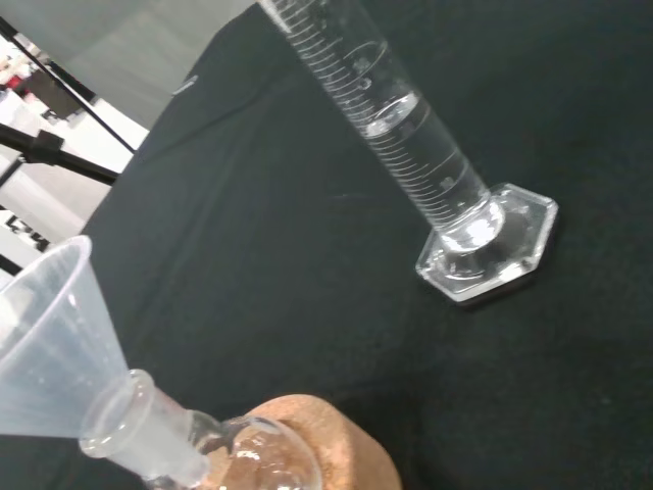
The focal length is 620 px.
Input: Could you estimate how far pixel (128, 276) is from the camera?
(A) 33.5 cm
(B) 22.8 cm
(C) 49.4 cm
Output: (C)
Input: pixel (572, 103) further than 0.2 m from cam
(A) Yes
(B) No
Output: (A)
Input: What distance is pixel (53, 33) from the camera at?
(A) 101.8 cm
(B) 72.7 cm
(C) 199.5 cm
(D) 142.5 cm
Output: (C)
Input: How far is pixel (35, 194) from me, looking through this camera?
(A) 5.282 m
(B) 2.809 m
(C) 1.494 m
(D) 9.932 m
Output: (B)
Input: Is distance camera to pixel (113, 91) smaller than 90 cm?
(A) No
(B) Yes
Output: (A)
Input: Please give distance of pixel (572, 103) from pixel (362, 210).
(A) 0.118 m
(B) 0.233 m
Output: (A)
